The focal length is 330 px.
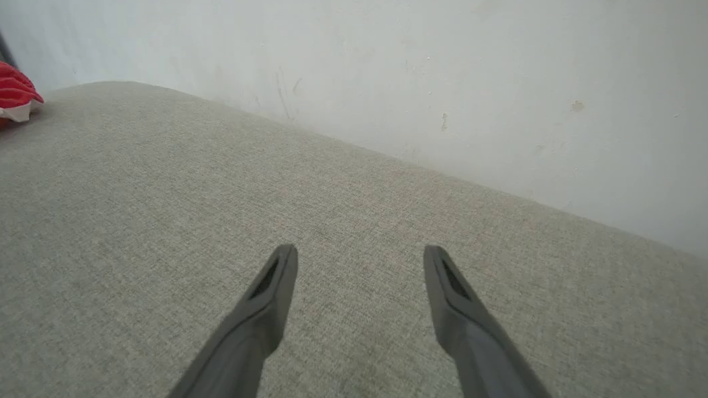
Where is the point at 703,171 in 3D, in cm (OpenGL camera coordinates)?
(30.1, 2.5, -26.9)

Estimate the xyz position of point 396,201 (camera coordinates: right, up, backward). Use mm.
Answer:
(30, -2, -230)

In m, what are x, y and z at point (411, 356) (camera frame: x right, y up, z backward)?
(0.023, -0.063, -0.125)

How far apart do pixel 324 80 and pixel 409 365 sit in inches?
16.74

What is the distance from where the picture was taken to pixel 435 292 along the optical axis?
92 millimetres

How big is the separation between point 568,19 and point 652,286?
0.767 ft

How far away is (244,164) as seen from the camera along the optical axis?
265 millimetres

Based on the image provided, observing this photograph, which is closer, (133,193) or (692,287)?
(692,287)

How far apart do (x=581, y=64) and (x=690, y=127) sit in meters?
0.10

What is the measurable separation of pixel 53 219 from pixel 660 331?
0.33 m

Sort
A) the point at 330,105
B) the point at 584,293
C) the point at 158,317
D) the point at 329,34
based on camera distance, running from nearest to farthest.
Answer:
the point at 158,317, the point at 584,293, the point at 329,34, the point at 330,105

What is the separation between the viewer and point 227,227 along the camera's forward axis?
0.630 feet

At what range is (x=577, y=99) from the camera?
0.31 m

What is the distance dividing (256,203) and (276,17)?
1.180 feet

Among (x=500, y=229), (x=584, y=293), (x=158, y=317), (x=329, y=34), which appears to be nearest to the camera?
(x=158, y=317)

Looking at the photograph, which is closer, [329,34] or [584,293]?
[584,293]

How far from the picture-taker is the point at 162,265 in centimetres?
16.4

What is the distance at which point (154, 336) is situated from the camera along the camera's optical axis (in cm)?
12.9

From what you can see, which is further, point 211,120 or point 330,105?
point 330,105

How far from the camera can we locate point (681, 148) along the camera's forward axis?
0.894 ft

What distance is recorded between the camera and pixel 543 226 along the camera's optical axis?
21.6 centimetres

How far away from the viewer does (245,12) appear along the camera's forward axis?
505 millimetres

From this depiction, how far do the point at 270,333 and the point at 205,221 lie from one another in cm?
13.2
